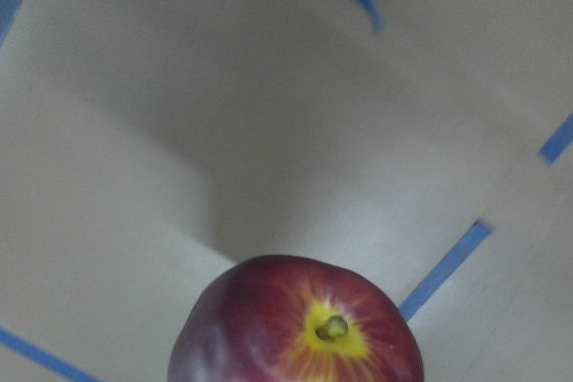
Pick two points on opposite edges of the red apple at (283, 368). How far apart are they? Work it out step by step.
True size ≈ 8.0 cm
Endpoints: (169, 368), (422, 368)
Size in pixels = 422 - 169 = 253 px
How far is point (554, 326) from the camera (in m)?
0.25
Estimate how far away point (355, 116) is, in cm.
21.4
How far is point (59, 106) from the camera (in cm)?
21.5
